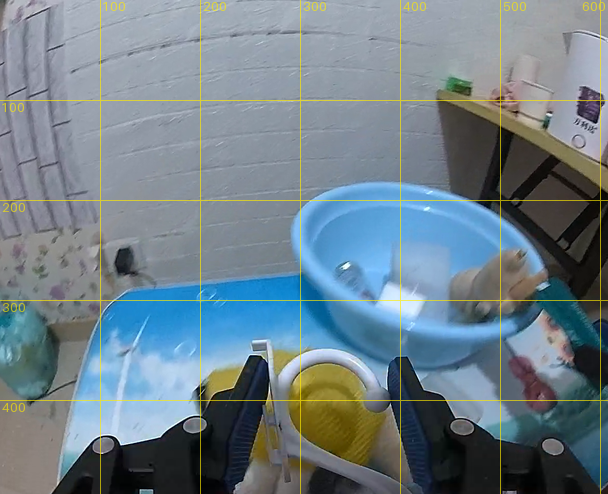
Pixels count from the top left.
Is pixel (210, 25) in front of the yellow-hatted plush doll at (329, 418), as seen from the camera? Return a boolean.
False

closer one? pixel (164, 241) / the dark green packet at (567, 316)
The dark green packet at (567, 316)

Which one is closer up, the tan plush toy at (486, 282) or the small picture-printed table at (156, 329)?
The tan plush toy

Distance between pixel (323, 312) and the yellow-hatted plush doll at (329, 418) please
178 millimeters

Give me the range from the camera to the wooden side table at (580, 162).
339 millimeters

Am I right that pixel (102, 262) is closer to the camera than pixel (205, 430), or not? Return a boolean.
False

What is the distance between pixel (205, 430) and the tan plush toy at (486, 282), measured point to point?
221 millimeters

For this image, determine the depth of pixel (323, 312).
339 millimeters

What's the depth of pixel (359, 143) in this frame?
758 millimeters

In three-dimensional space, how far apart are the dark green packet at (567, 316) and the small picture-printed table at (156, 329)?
369 millimeters

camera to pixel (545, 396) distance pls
230 millimeters

